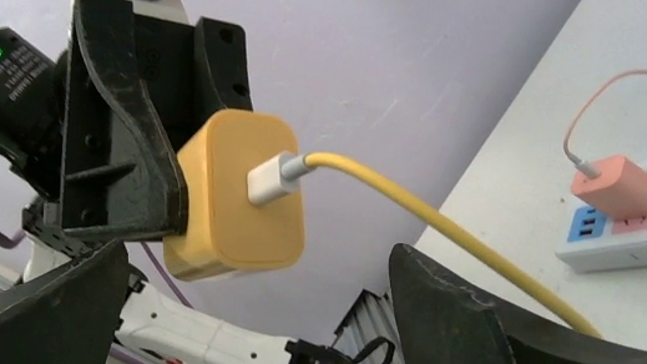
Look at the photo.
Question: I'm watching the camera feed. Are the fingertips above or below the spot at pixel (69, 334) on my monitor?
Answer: In the photo, the fingertips are above the spot at pixel (69, 334).

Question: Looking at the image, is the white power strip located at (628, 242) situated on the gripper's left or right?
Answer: From what I can see, right.

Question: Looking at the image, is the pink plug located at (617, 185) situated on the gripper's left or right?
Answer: From what I can see, right.

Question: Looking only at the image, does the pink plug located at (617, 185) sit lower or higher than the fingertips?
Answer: The pink plug located at (617, 185) is higher in the image.

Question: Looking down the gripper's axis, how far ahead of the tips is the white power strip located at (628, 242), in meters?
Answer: Approx. 0.119 meters.

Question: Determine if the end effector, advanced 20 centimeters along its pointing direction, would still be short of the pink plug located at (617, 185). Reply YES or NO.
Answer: NO

